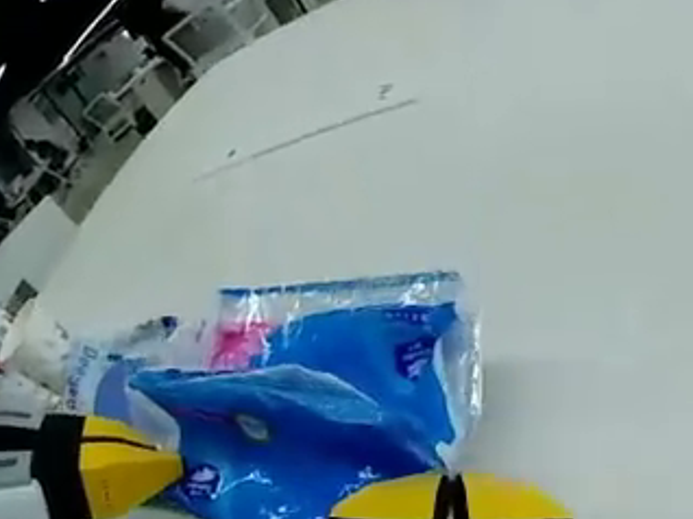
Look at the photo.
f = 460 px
depth of point (293,147) = 42.0 centimeters
camera range to point (73,103) = 477.2 centimeters
depth difference (point (147,105) farther than point (168,395)) = 387.9 centimeters
point (219,397) or point (469,90) farther away = point (469,90)
sensor-to-point (439,162) distance = 27.9 centimeters
